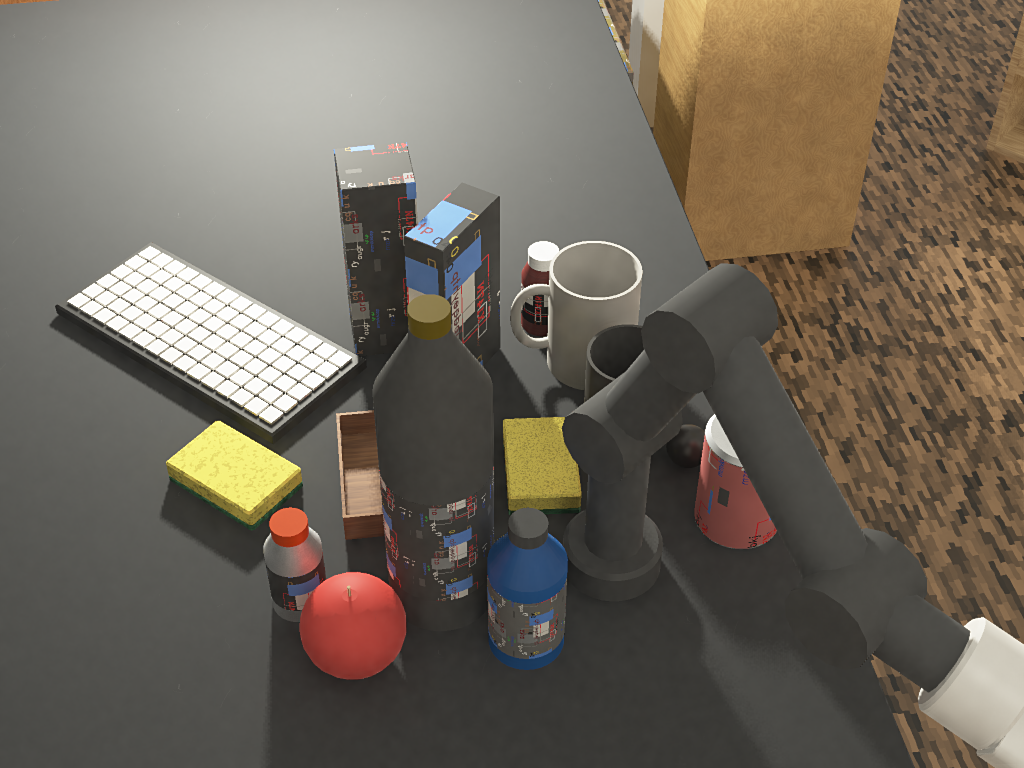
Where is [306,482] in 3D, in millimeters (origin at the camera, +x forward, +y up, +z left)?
(1310, -89, 185)

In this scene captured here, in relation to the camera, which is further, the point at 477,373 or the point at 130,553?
the point at 130,553

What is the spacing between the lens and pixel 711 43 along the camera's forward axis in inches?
95.67

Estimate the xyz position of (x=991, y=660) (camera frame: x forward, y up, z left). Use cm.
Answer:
(90.7, -17.2, -29.8)

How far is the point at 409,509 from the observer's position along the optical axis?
1094mm

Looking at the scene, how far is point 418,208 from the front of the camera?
1.60 metres

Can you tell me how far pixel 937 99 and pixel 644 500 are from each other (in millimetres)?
2277

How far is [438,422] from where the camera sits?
1.03 meters

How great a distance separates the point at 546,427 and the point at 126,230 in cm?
55.1

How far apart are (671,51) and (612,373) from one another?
1419 millimetres

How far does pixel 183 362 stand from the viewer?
139.8cm

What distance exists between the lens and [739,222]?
2.71 meters

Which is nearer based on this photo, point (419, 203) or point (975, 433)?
point (419, 203)

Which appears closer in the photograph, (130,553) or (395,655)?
(395,655)

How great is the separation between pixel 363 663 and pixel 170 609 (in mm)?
194

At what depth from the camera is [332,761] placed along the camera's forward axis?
1.10m

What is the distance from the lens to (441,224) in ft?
4.20
